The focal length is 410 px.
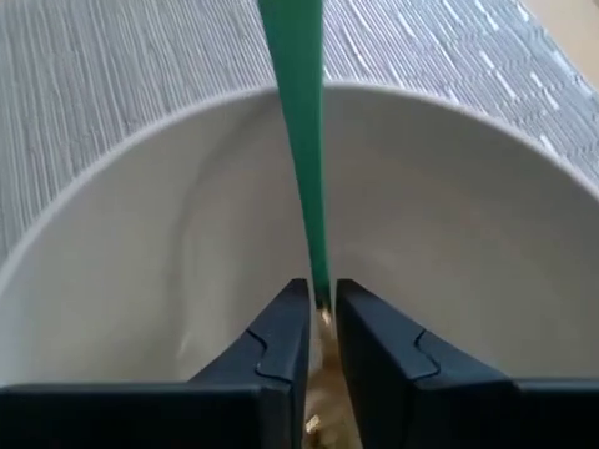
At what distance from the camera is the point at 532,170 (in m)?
0.086

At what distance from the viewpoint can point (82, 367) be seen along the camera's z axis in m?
0.091

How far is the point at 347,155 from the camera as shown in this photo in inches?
3.93

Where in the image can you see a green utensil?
(300, 137)

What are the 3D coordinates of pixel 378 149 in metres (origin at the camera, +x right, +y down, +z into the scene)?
(0.019, -0.018, 0.098)

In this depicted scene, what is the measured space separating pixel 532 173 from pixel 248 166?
0.063 metres

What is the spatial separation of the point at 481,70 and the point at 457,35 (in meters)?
0.023

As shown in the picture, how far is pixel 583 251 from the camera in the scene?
0.286 ft

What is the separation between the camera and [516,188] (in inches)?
3.59

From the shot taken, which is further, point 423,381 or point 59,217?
point 59,217

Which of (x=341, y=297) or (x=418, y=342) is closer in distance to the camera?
(x=418, y=342)

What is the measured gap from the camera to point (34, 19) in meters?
0.193

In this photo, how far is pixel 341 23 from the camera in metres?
0.199

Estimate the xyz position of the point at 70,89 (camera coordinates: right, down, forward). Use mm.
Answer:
(-102, -60, 177)

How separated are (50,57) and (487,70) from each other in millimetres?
203

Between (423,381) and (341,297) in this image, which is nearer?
(423,381)

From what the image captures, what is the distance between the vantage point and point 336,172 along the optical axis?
0.104 metres

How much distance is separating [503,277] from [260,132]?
6.9 centimetres
